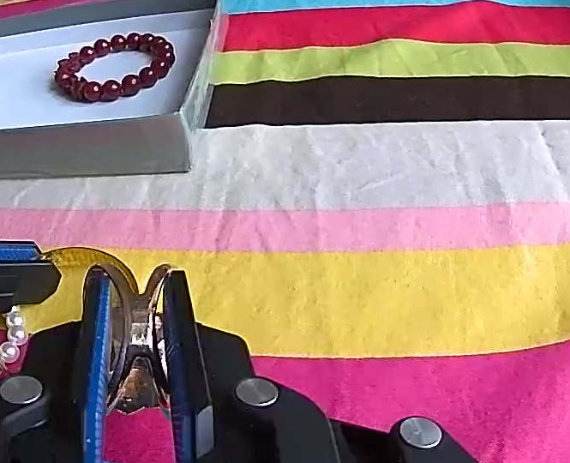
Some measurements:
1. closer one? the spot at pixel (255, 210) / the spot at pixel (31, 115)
the spot at pixel (255, 210)
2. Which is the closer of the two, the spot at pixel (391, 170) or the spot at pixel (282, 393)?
the spot at pixel (282, 393)
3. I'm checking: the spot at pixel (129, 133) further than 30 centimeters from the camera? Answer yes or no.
no
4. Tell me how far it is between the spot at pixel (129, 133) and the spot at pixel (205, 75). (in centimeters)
5.6 centimeters
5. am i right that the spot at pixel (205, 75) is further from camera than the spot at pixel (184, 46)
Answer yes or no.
no
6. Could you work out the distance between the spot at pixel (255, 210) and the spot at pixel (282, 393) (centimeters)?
14.1 centimeters
